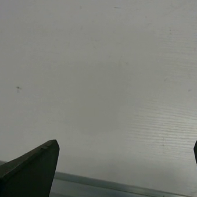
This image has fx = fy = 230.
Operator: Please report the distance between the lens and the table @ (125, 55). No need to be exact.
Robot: That's 0.36 m.
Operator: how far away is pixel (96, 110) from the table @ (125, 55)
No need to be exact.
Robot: ~0.10 m
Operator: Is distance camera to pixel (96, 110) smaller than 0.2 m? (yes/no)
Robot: No.
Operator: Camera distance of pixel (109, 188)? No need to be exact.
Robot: The camera is 0.32 m from pixel (109, 188).
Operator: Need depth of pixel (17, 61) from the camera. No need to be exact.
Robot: That's 0.40 m.
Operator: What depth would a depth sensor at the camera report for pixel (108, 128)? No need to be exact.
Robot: Depth: 0.34 m.
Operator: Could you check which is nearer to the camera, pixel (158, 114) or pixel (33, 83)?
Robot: Going with pixel (158, 114).
